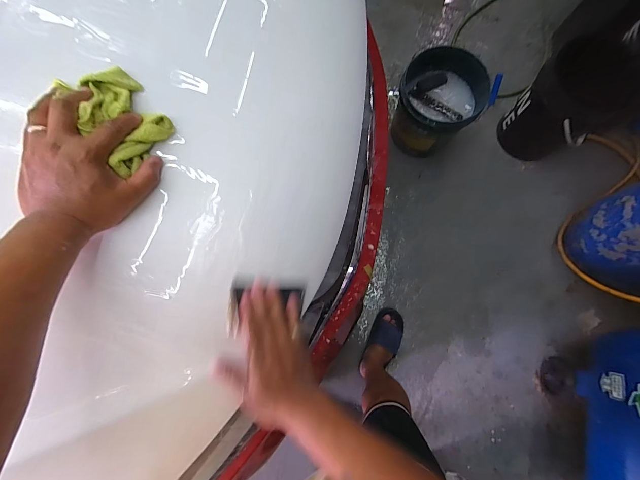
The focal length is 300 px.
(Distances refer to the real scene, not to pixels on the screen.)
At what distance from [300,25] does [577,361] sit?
1.46 metres

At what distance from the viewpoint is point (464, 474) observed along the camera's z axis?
44.31 inches

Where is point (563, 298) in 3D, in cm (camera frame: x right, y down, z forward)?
(102.9, 24.8, 124.9)

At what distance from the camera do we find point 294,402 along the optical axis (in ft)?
1.25

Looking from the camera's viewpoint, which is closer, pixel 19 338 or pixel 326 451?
pixel 19 338

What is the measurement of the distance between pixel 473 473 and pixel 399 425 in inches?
31.18

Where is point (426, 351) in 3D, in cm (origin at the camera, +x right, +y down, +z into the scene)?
(43.0, 45.3, 119.6)

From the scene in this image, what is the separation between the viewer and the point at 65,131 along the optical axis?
315 mm

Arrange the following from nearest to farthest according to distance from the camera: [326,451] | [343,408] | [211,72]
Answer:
[326,451]
[211,72]
[343,408]

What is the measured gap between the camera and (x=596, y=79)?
126.8cm

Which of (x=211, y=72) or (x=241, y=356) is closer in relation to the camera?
(x=241, y=356)

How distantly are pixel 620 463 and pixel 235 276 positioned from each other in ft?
3.97

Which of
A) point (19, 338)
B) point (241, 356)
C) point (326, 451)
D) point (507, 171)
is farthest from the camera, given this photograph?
point (507, 171)

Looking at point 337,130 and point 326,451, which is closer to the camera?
point 326,451

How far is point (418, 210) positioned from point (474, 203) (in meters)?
0.29

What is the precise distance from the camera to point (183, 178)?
0.39 meters

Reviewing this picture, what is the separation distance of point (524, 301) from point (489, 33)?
141.4 cm

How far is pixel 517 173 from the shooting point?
1.39 metres

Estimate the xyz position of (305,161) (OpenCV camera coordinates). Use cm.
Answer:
(-2.3, -12.7, 47.8)

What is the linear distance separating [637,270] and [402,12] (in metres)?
1.58

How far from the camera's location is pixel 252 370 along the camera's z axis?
39.2 cm

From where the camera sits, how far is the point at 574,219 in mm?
1306

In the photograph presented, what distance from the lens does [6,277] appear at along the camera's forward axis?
24.3 cm
